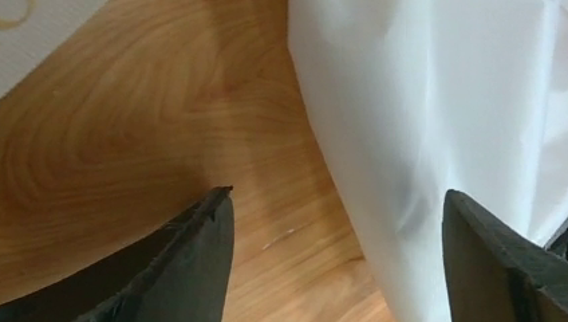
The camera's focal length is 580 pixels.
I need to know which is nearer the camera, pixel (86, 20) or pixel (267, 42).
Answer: Pixel (86, 20), it seems.
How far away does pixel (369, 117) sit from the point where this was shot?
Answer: Looks like 147 millimeters.
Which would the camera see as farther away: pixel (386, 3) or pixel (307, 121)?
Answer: Pixel (307, 121) is deeper.
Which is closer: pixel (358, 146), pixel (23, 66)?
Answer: Pixel (23, 66) is nearer.
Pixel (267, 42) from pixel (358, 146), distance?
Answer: It's about 36 millimeters.
